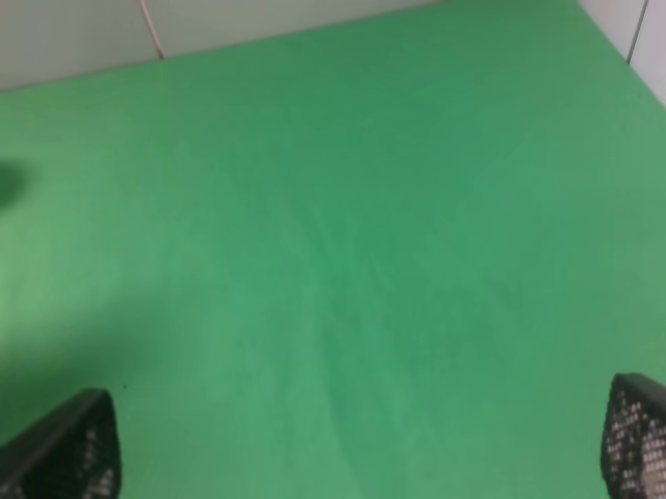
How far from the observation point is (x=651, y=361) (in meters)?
0.367

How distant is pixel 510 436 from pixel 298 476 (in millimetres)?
119

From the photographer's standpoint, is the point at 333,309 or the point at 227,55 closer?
the point at 333,309

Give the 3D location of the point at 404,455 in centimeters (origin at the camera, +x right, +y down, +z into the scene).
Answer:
(4.1, 11.2, 34.9)

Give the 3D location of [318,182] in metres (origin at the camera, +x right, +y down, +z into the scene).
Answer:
(-0.009, -0.057, 0.502)

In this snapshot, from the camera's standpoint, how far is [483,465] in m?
0.341

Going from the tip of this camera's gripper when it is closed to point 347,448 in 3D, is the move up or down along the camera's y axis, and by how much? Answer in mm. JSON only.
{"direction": "down", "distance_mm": 79}

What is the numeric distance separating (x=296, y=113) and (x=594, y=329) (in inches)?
12.36

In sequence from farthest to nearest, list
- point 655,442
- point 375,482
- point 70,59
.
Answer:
point 70,59, point 375,482, point 655,442

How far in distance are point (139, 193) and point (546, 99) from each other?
13.78 inches

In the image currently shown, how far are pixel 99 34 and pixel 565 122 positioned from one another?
0.436m

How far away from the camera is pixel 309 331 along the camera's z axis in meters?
0.410

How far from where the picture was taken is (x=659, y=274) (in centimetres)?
40.5

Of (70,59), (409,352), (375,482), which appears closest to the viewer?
(375,482)

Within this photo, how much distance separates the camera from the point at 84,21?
59.7 cm

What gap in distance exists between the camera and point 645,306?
0.391 meters

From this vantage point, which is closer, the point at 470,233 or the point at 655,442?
the point at 655,442

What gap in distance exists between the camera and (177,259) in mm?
465

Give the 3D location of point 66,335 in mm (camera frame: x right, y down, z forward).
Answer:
(-180, 56, 431)

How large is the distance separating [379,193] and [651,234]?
0.191 metres

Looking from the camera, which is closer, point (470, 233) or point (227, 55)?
point (470, 233)

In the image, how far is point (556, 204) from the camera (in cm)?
45.6

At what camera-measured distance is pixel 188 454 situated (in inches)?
14.35

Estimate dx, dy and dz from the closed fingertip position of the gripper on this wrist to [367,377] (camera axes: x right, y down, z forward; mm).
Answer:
(18, 45, 263)

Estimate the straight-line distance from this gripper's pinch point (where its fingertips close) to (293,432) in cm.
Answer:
25.7

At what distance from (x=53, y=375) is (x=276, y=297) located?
0.497 ft

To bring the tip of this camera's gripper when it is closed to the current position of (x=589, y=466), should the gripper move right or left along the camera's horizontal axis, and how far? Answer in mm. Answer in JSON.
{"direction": "right", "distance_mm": 132}
